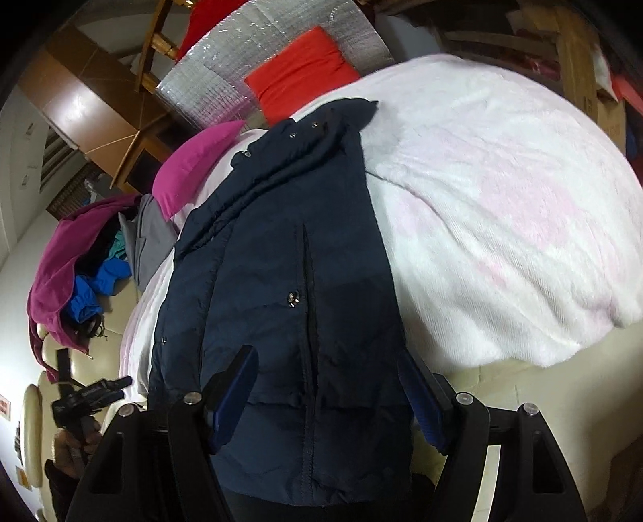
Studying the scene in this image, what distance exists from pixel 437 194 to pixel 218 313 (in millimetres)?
262

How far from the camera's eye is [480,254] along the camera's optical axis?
156 millimetres

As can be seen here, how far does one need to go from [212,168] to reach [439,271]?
0.809 meters

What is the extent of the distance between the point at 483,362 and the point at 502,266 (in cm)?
7.1

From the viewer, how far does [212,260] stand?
0.359m

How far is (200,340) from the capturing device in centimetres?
27.8

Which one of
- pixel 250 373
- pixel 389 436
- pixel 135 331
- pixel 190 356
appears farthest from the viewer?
pixel 135 331

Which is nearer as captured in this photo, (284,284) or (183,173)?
(284,284)

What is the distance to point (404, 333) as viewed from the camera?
0.161 meters

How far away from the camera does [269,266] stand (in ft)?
0.828

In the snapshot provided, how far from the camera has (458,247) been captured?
16.6 centimetres

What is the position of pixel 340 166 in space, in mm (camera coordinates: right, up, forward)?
(18, 139, 272)

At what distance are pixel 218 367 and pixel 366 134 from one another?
0.378 metres

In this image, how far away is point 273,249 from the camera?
26.5cm

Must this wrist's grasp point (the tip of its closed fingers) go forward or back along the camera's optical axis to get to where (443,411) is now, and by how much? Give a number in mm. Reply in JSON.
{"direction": "back", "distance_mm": 62}

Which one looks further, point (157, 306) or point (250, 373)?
point (157, 306)

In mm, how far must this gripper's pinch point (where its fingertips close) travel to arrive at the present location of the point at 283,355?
75

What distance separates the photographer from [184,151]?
0.640 metres

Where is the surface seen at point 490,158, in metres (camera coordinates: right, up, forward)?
(0.161, 0.122, 0.179)

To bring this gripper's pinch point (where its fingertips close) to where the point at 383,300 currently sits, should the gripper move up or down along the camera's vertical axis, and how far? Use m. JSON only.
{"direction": "up", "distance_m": 0.023}

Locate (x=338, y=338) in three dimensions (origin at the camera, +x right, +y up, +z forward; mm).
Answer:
(9, -41, 178)

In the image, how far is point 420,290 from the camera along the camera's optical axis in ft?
0.574

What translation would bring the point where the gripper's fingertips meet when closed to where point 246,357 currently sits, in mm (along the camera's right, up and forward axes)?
(-36, 3, -26)

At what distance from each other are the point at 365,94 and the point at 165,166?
2.280ft

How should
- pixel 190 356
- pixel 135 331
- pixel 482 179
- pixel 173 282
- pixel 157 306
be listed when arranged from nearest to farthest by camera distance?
pixel 482 179
pixel 190 356
pixel 173 282
pixel 157 306
pixel 135 331

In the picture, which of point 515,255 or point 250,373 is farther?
point 515,255

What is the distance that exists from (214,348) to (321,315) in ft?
0.447
